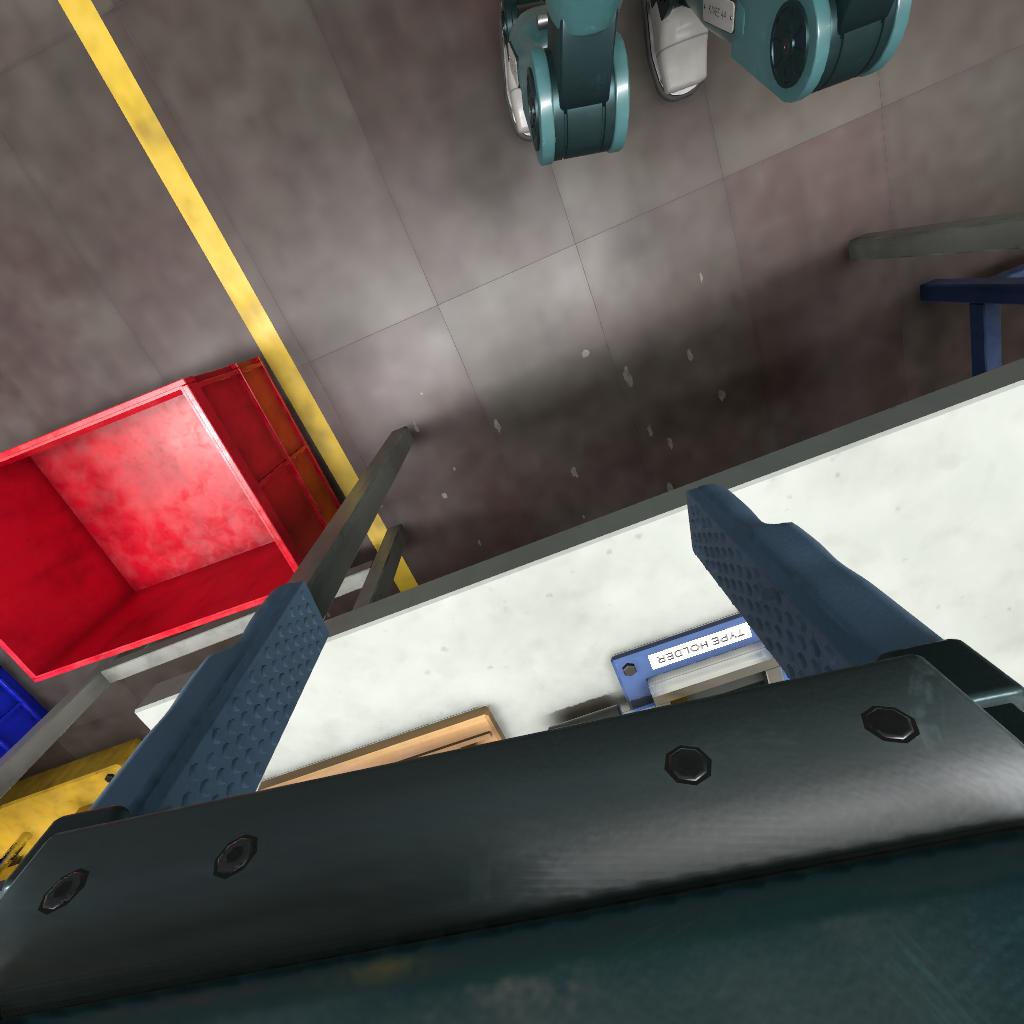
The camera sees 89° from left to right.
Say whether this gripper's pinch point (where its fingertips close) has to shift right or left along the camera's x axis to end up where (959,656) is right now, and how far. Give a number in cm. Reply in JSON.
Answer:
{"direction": "right", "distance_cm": 6.5}

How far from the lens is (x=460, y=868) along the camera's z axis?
50 millimetres

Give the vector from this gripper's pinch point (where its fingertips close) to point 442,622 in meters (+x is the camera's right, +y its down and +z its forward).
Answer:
(-0.043, 0.059, 0.198)

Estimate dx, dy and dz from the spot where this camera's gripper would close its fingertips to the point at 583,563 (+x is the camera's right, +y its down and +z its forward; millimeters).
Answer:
(50, 18, 184)

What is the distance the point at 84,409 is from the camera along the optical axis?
112.6cm

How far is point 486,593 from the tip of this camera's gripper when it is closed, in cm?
19.4

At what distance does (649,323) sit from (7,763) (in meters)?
1.49

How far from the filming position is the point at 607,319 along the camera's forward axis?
3.578ft

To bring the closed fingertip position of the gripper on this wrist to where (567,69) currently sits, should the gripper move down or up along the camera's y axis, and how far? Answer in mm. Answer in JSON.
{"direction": "up", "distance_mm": 441}

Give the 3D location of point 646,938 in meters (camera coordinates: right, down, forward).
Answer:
(0.011, 0.034, 0.041)

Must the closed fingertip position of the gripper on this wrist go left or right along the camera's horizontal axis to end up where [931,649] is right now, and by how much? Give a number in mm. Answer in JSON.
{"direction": "right", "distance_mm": 63}

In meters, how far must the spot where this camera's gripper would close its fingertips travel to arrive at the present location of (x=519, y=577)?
0.19

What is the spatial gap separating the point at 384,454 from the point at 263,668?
88.5 cm

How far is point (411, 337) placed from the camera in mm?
1091

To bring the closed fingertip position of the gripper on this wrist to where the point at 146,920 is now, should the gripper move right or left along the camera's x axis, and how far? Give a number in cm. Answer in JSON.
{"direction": "left", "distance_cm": 3.4}

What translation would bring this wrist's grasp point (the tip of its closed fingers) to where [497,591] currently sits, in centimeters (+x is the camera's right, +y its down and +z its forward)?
(-0.6, 3.7, 19.0)

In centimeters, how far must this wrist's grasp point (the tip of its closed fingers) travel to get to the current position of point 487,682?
24.4

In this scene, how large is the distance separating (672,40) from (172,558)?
1459mm

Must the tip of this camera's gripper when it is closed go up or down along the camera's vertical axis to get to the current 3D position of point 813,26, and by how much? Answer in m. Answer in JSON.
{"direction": "up", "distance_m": 0.500}

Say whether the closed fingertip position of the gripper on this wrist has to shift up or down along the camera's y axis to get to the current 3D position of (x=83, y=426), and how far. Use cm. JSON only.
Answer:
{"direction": "up", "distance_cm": 15.1}
